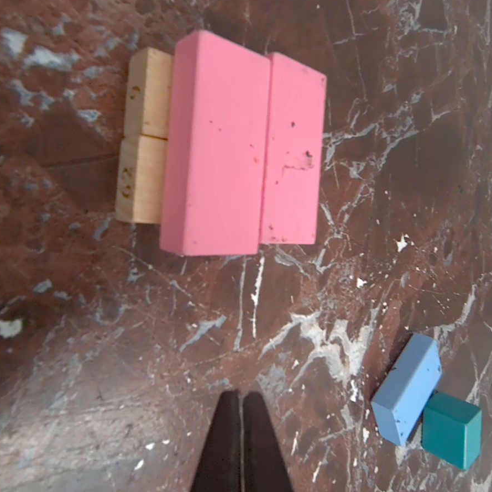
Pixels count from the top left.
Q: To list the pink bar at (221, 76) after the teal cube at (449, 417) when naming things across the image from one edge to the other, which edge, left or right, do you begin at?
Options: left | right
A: right
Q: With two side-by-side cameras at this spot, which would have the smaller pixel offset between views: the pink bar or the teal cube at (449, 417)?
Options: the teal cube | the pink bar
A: the teal cube
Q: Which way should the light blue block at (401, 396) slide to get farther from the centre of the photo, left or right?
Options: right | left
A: right
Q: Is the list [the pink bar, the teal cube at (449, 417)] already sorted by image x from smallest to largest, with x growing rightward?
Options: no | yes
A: yes
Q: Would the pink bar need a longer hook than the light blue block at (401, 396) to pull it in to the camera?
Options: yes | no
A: no
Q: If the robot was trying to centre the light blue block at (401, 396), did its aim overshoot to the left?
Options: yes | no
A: yes
